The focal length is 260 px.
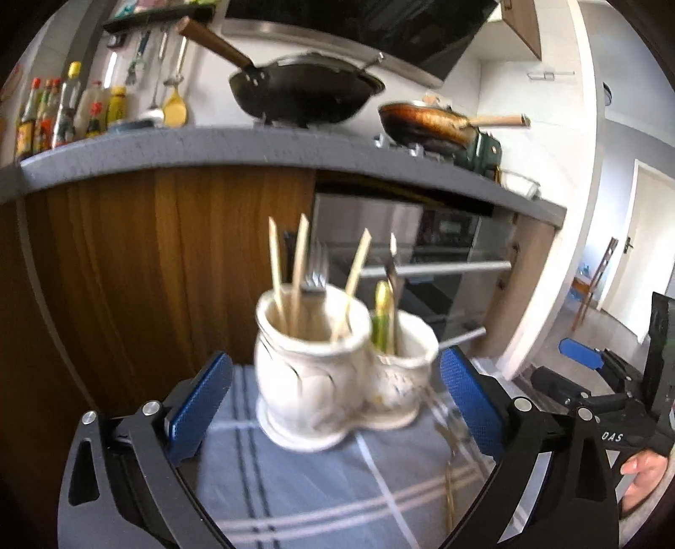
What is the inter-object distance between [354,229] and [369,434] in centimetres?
28.9

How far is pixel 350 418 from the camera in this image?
228 mm

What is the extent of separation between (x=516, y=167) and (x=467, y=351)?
853 mm

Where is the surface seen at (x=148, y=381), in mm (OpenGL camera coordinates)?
(-343, -185, -353)

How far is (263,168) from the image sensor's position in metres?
0.30

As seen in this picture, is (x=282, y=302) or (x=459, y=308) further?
(x=459, y=308)

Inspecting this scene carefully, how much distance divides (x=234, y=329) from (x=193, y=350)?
8.4 cm

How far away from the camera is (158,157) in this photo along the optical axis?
0.696 feet

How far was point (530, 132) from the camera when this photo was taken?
0.79 metres

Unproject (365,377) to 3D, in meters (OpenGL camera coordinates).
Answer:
(0.023, -0.081, -0.202)

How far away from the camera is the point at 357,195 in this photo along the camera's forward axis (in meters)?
0.42

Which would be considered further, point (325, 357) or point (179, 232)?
point (179, 232)

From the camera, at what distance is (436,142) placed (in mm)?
619

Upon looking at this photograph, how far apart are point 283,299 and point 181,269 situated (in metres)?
0.20

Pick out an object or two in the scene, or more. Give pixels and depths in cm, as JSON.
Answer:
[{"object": "fork", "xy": [314, 275], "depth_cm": 22.2}, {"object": "blue-grey striped cloth", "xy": [320, 486], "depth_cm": 19.0}, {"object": "grey counter", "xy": [253, 148], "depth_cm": 25.7}]

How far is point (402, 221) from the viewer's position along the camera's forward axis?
0.43 metres

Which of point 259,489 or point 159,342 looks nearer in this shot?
point 259,489

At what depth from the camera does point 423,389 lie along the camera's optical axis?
0.750 feet
